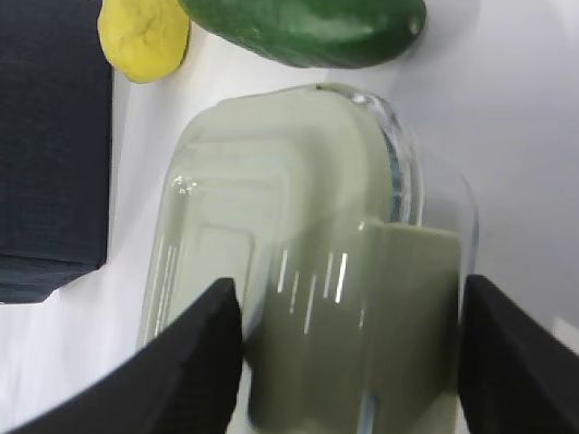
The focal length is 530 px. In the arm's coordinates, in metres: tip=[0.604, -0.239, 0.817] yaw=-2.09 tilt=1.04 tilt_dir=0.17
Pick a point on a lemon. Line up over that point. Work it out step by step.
Lemon: pixel (144, 24)
Spot straight below the gripper: (346, 313)
Gap right in the picture ~ -0.175 m
Gap up in the picture ~ 0.173 m
Picture right, in the arm's axes = (cos(yaw), sin(yaw)) = (cos(-2.09), sin(-2.09)) = (-0.496, -0.868)
Picture up, in the arm's axes = (-sin(yaw), cos(yaw)) = (0.868, -0.496)
Move = gap right * picture right + gap up * picture up = -0.175 * (-0.496, -0.868) + 0.173 * (0.868, -0.496) = (0.237, 0.066) m
New position = tip + move = (0.604, -0.239) + (0.237, 0.066) = (0.841, -0.173) m
Length of the move = sqrt(0.237**2 + 0.066**2) = 0.246 m
Lined up to begin with (within 0.02 m)? 0.246 >= 0.02, so no
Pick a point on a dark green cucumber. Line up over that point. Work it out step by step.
Dark green cucumber: pixel (303, 13)
Spot straight below the gripper: (346, 313)
Gap right in the picture ~ -0.030 m
Gap up in the picture ~ 0.100 m
Picture right, in the arm's axes = (cos(yaw), sin(yaw)) = (cos(-2.09), sin(-2.09)) = (-0.496, -0.868)
Picture up, in the arm's axes = (-sin(yaw), cos(yaw)) = (0.868, -0.496)
Move = gap right * picture right + gap up * picture up = -0.030 * (-0.496, -0.868) + 0.100 * (0.868, -0.496) = (0.102, -0.024) m
New position = tip + move = (0.604, -0.239) + (0.102, -0.024) = (0.706, -0.263) m
Length of the move = sqrt(0.102**2 + (-0.024)**2) = 0.105 m
Lined up to begin with (within 0.02 m)? 0.105 >= 0.02, so no
